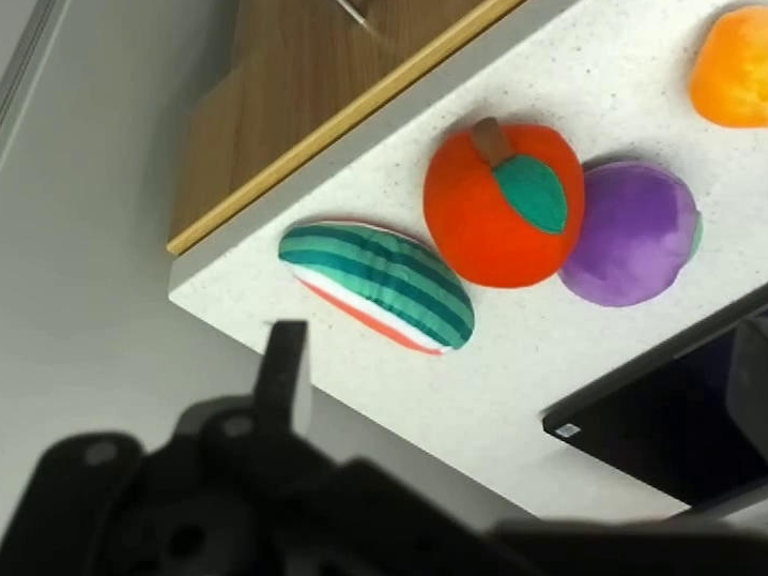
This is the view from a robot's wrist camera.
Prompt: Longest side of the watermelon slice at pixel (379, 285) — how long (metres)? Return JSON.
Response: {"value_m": 0.121}

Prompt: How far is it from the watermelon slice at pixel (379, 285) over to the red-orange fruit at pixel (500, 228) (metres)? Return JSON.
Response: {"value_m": 0.101}

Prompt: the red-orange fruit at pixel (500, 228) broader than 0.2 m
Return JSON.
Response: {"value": false}

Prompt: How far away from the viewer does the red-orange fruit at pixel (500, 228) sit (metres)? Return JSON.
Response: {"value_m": 0.355}

